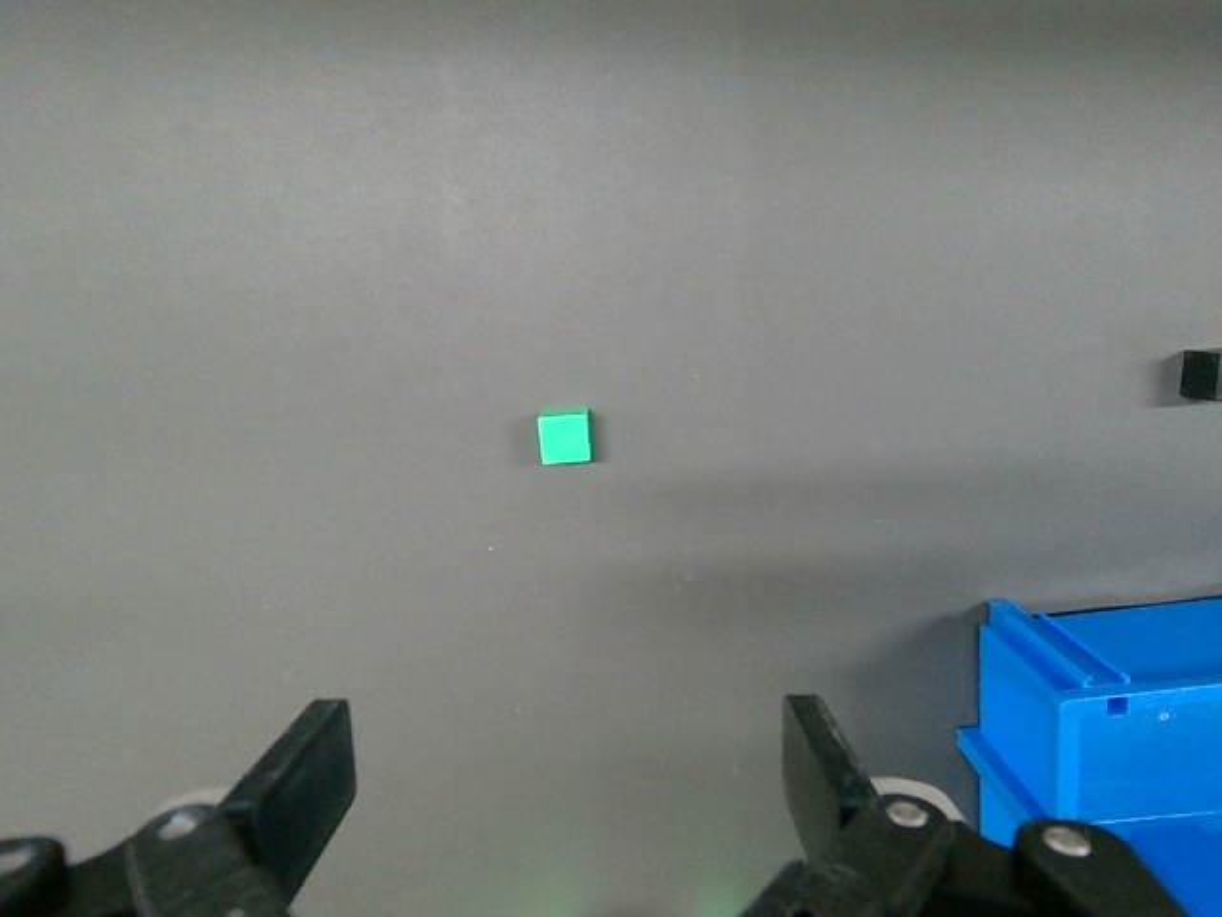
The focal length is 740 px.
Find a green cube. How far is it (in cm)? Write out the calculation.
Location: (566, 425)
Opposite edges: (563, 409), (566, 462)
Span in the image = √((566 - 563)² + (462 - 409)²) = 53 px
True span ≈ 3.9 cm
Distance from the camera = focal length · true span / span in the image = 740 · 3.9 / 53 = 54.5 cm
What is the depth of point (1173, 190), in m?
0.532
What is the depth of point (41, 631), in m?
0.605
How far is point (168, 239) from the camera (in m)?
0.539
